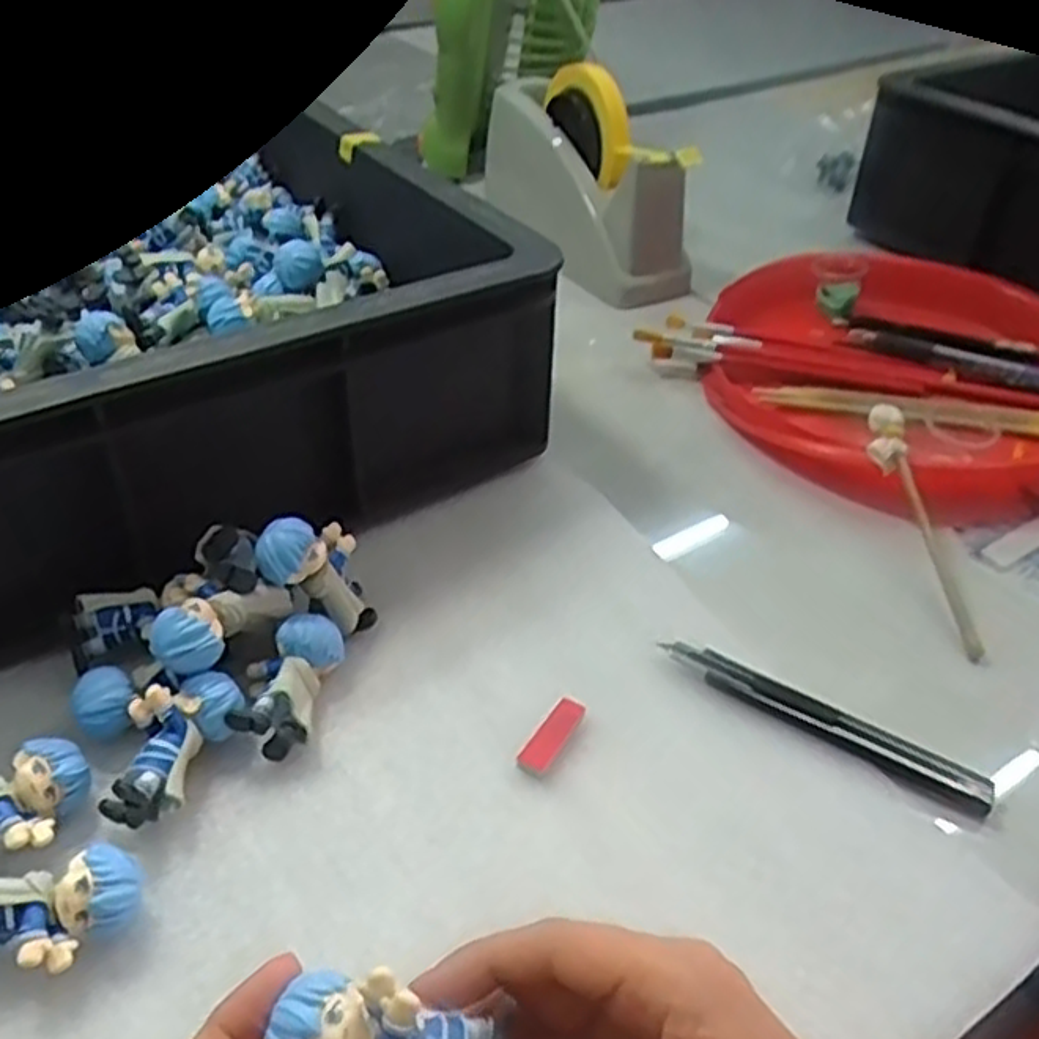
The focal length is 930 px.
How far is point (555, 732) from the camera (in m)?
0.372
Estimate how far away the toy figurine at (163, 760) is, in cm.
35.1
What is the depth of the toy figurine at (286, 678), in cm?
38.0
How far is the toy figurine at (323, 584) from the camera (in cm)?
40.1
